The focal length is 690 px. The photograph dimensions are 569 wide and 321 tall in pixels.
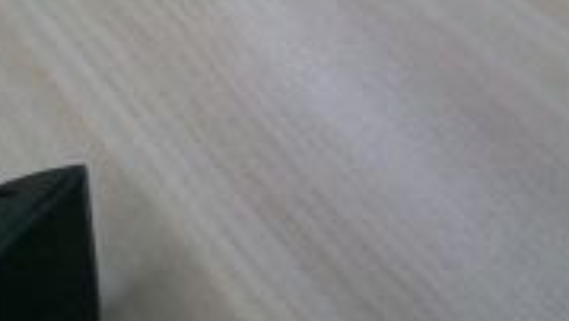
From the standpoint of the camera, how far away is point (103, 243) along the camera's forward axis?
106 mm

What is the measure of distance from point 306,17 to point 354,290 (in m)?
0.050

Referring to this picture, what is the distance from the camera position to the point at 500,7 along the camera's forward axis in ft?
0.390

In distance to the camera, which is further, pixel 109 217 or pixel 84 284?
pixel 109 217

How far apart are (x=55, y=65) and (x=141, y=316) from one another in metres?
0.048

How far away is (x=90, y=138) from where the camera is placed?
0.114 metres

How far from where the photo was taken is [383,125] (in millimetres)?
111

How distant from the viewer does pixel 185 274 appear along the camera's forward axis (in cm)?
10.3

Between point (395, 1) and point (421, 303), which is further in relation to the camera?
point (395, 1)

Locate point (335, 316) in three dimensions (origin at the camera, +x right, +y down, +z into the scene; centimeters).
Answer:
(0.7, 2.2, 9.8)

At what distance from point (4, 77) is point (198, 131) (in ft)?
0.117

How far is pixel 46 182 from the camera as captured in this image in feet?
0.250

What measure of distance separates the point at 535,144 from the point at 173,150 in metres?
0.058

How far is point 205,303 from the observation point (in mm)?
101

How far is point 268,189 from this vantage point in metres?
0.108

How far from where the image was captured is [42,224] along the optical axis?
7.0 centimetres

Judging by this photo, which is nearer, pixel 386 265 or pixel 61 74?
pixel 386 265

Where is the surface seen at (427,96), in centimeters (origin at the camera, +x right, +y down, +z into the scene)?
(2.4, -1.0, 11.2)

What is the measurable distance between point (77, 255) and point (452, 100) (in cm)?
6.3

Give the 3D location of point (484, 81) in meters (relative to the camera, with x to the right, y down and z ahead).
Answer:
(0.034, -0.013, 0.113)
